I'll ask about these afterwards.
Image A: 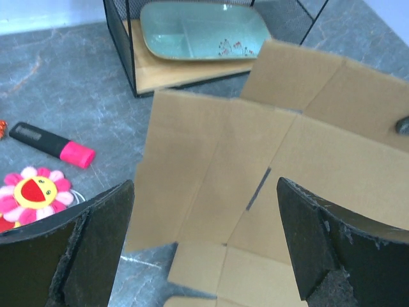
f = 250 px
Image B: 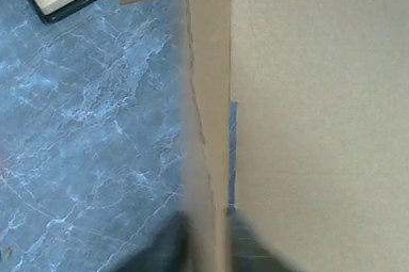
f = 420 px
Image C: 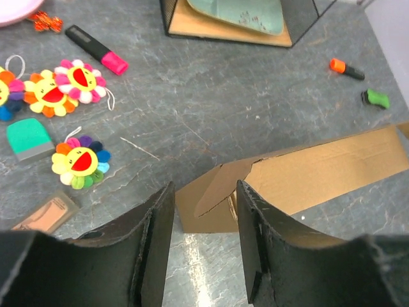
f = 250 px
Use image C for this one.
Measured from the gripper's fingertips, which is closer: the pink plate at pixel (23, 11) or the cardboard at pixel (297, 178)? cardboard
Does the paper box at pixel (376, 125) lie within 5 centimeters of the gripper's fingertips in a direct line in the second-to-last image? No.
